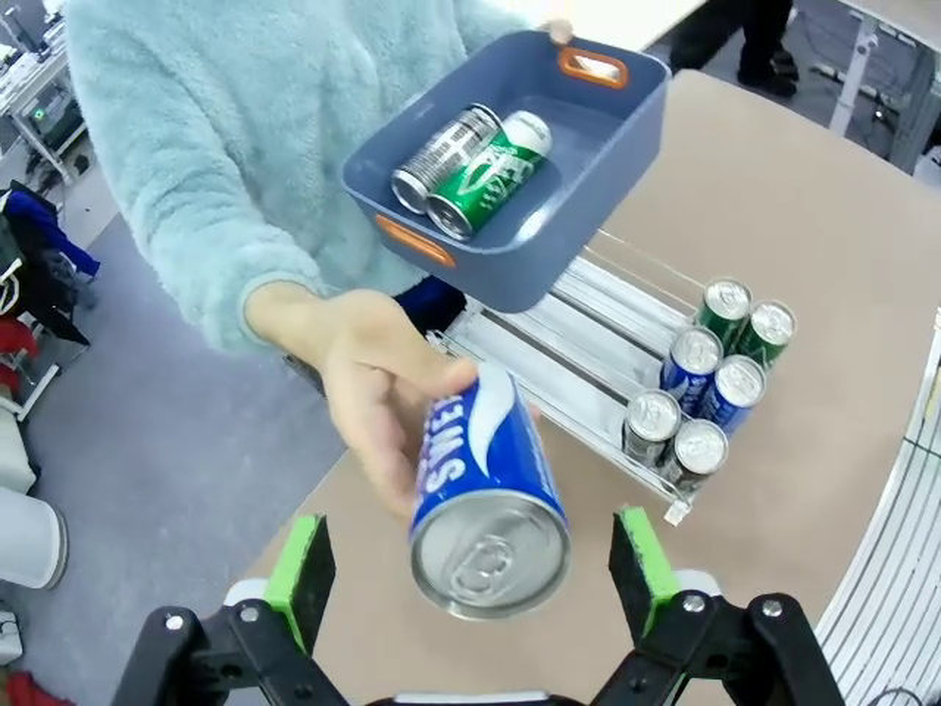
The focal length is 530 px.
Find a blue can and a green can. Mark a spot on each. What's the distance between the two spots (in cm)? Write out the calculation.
Blue can: at (687, 374), depth ≈ 48.2 cm
Green can: at (472, 194), depth ≈ 42.8 cm
Offset in the image plane ≈ 25.7 cm
Depth offset = 48.2 − 42.8 = 5.4 cm
Total distance = √(offset in the image plane² + depth offset²) = √(25.7² + 5.4²) = 26.3 cm
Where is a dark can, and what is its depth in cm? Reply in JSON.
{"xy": [462, 138], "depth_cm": 44.6}
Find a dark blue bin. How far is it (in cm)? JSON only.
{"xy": [510, 80], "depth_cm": 51.4}
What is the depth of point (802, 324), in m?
0.61
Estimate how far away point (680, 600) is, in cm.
9.7
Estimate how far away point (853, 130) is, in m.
1.84
